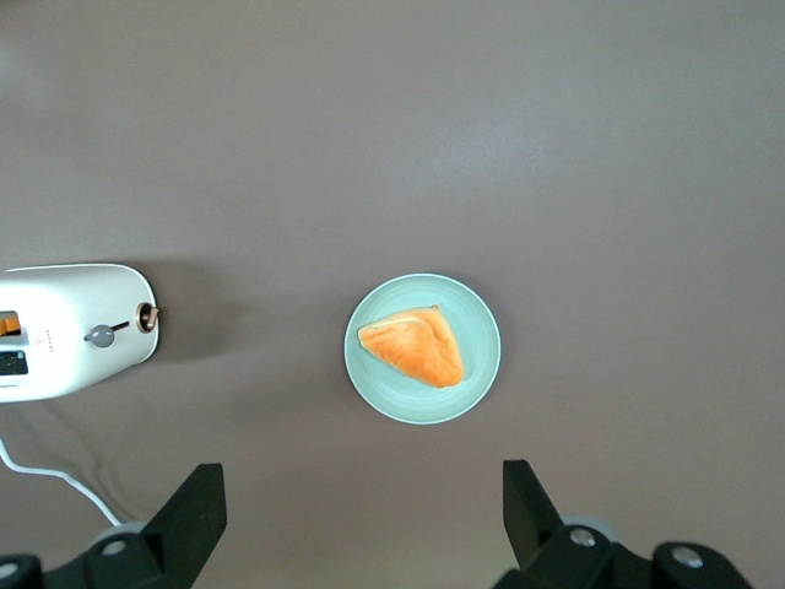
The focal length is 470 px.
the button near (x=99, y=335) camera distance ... 48.8 cm
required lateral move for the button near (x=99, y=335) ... left
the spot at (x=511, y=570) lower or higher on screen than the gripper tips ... lower
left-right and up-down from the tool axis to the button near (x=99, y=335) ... left: 30.2 cm and down: 3.1 cm
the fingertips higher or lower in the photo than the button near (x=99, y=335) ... lower
